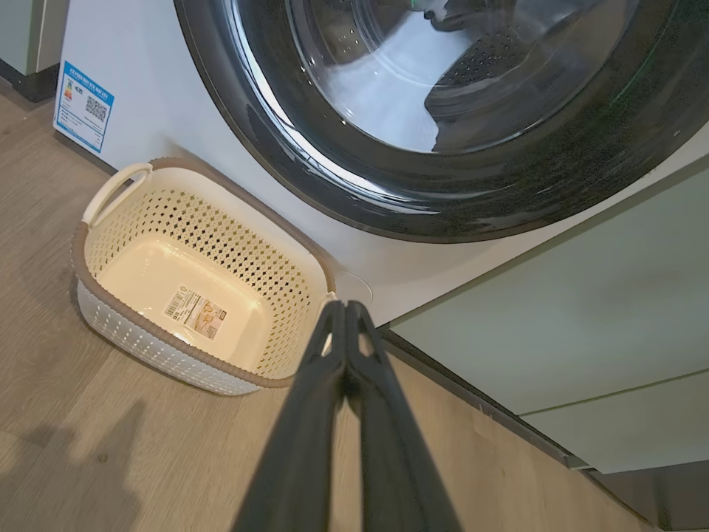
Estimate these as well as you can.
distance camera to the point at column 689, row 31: 256 millimeters
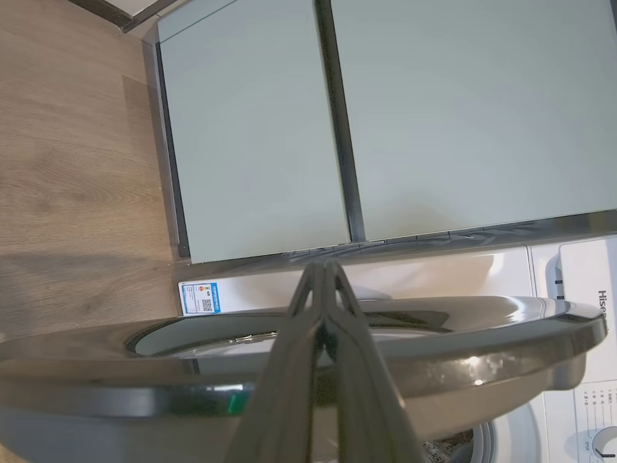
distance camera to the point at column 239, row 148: 622 millimeters
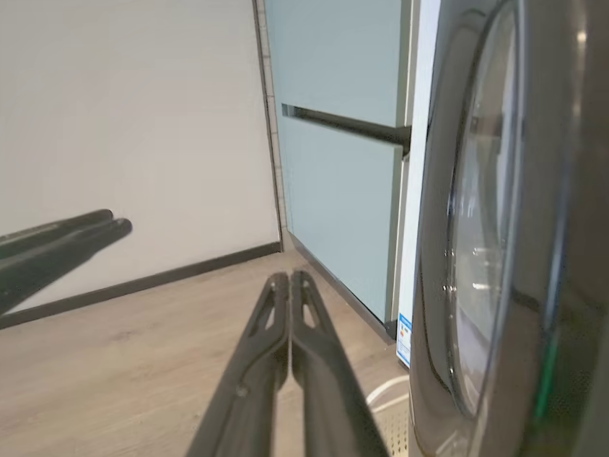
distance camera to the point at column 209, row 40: 971 millimeters
